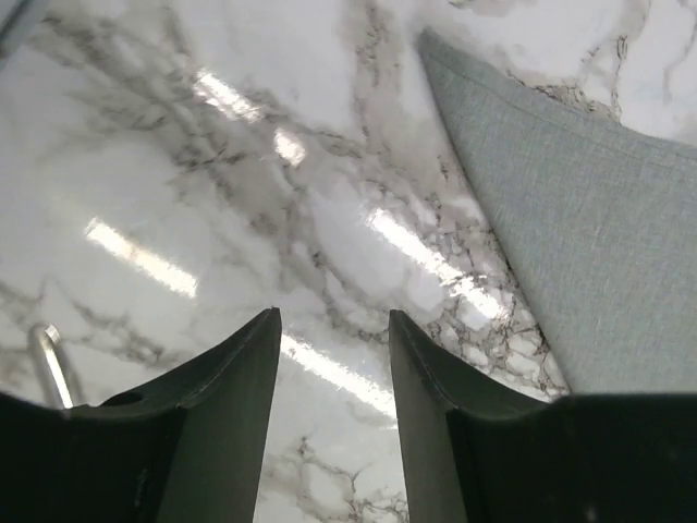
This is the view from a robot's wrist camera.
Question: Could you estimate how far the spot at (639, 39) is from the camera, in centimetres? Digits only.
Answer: 26.6

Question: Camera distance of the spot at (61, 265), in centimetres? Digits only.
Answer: 22.6

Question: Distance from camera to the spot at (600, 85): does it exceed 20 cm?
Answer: Yes.

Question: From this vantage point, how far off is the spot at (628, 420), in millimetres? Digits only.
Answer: 33

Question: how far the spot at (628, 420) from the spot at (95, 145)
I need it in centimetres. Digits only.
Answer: 24.8

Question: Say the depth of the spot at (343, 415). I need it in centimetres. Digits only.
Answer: 29.2

